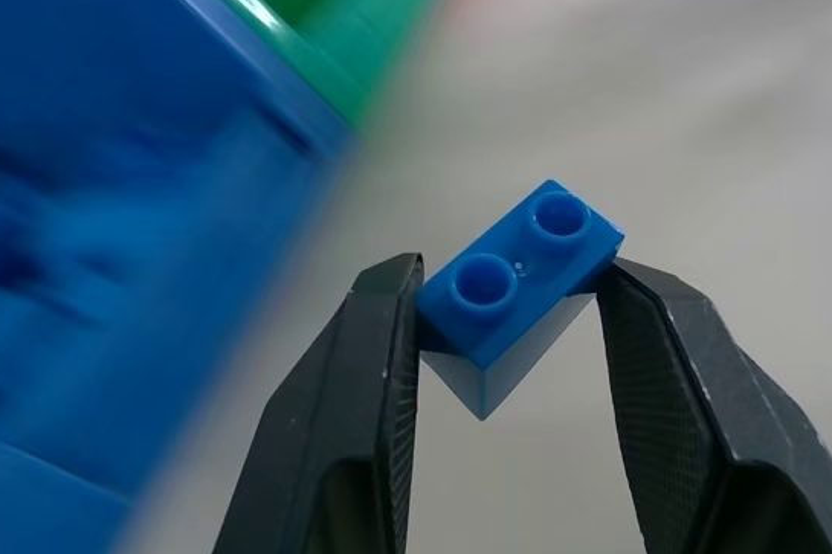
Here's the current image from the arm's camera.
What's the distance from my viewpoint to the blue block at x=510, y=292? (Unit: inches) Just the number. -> 3.5
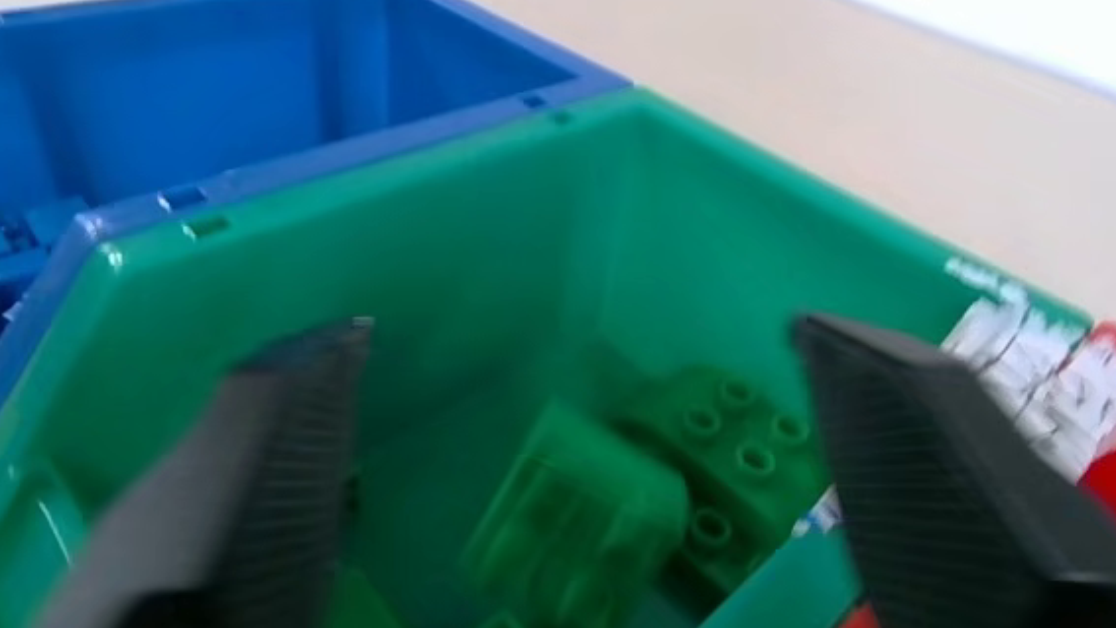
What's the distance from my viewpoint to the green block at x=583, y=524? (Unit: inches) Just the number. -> 6.4
